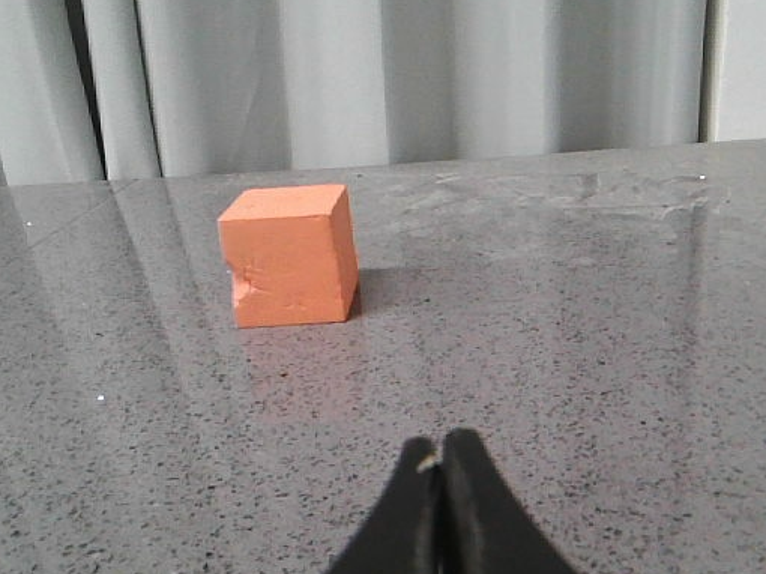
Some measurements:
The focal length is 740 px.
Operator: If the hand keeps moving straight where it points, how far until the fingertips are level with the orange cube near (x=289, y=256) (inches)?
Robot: 10.5 in
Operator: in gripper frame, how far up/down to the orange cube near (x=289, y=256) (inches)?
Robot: down: 1.9 in
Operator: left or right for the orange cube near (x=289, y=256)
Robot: left
